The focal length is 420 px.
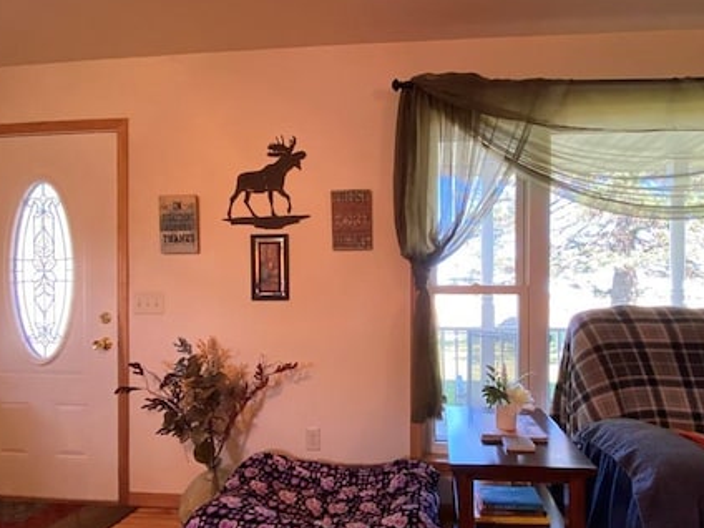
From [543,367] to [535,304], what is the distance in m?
0.32

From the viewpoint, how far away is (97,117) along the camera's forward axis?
2.49 metres

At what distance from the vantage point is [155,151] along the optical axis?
241 cm

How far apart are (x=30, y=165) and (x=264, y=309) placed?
1517mm

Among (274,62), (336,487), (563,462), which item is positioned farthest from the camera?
(274,62)

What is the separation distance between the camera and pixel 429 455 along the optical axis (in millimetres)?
2032

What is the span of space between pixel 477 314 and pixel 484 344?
156mm

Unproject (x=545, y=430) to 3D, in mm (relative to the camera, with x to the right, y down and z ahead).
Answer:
(726, 623, 1454)

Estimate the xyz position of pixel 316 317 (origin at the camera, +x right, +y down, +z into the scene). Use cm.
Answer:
(-16, 29, 218)

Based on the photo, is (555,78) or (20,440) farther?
(20,440)

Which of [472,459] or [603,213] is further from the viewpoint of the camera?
[603,213]

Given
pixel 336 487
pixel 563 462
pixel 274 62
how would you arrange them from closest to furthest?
pixel 563 462 < pixel 336 487 < pixel 274 62

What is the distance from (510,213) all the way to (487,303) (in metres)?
0.46

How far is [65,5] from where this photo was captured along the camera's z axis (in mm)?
2067

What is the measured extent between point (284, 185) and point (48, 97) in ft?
4.59

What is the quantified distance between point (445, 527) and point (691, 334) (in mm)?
1404

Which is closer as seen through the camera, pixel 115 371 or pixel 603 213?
pixel 603 213

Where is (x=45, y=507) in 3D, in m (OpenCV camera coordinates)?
(-1.56, 1.28, 2.31)

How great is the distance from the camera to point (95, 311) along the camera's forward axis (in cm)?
242

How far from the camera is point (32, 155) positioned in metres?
2.56

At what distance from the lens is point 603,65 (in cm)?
199

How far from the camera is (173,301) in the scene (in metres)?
2.34

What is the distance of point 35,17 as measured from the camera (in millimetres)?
2168
